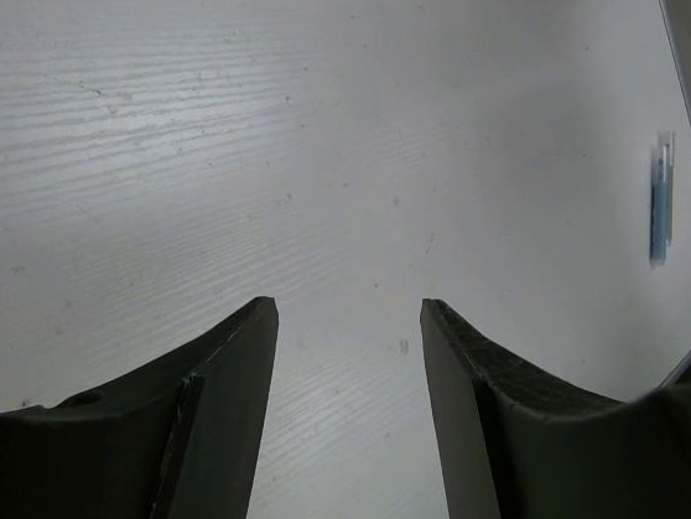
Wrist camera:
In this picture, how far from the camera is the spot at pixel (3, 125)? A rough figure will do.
7 in
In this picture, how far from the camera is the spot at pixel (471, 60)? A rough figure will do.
13 in
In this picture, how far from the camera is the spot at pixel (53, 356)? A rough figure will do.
7 in
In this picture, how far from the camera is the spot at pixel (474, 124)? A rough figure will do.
13 in
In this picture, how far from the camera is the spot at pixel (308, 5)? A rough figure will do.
10 in
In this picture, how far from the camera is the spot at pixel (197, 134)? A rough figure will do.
9 in
